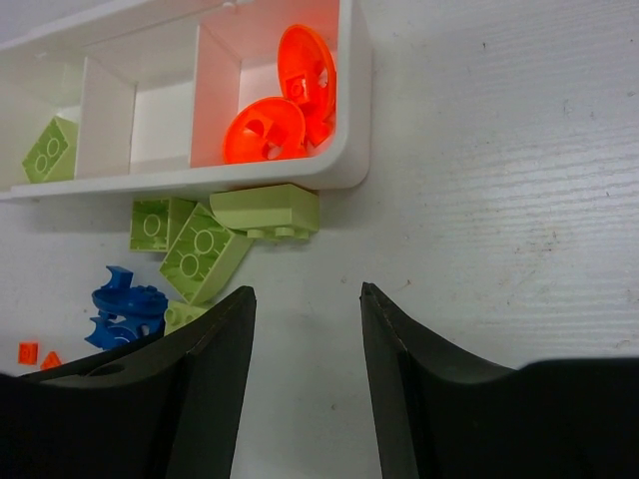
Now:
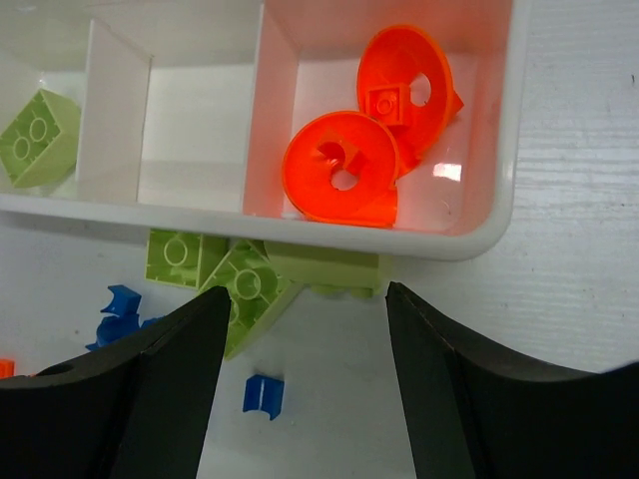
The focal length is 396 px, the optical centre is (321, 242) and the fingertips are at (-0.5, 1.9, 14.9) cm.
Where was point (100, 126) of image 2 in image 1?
[94, 134]
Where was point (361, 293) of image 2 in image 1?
[290, 238]
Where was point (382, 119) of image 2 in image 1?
[296, 100]
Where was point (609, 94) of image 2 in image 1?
[468, 60]
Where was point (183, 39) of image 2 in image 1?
[154, 64]
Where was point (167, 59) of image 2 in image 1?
[147, 83]
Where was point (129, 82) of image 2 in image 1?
[117, 102]
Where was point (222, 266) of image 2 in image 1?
[184, 230]
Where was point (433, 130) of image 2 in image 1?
[327, 99]
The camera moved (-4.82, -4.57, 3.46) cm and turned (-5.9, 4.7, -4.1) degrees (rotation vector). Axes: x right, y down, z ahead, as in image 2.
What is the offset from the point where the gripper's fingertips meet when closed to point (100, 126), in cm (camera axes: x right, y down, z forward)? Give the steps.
In image 1: (94, 134)
Lens distortion: small
Corrected for the turn = (94, 134) rotated by (5.9, -4.7, 4.1) degrees = (50, 63)
Shift in y = 63 − 126 = -63 px
Pixels from centre = 63 − 242 = -179 px
Depth = (focal length × move down − pixels from centre × move ahead) / shift = (396 × (-4.57) − (-179) × 3.46) / (-63) = (-1809.72 − (-619.34)) / (-63) = -1190.38 / (-63) = 18.9 cm
Right of the camera ≈ -10.7 cm
Down from the camera ≈ -5.6 cm
Offset = (right, down, depth) − fingertips = (-10.7, -5.6, 18.9) − (-0.5, 1.9, 14.9) = (-10.2, -7.5, 4.0) cm
Is that point where the fingertips would close? no
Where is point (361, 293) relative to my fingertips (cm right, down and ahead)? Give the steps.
In image 1: (290, 238)
Lens distortion: small
Corrected for the turn = (290, 238) rotated by (5.9, -4.7, 4.1) degrees = (259, 193)
Shift in x = 259 − 361 = -102 px
Pixels from centre = 259 − 321 = -62 px
Depth = (focal length × move right − pixels from centre × move ahead) / shift = (396 × (-4.82) − (-62) × 3.46) / (-102) = (-1908.72 − (-214.52)) / (-102) = -1694.2 / (-102) = 16.6 cm
Right of the camera = (x − centre x) × depth / focal length = (361 − 321) × 16.6 / 396 = 1.7 cm
Down from the camera = (y − centre y) × depth / focal length = (293 − 242) × 16.6 / 396 = 2.1 cm
Offset = (right, down, depth) − fingertips = (1.7, 2.1, 16.6) − (-0.5, 1.9, 14.9) = (2.2, 0.2, 1.7) cm
Is that point where the fingertips would close? maybe
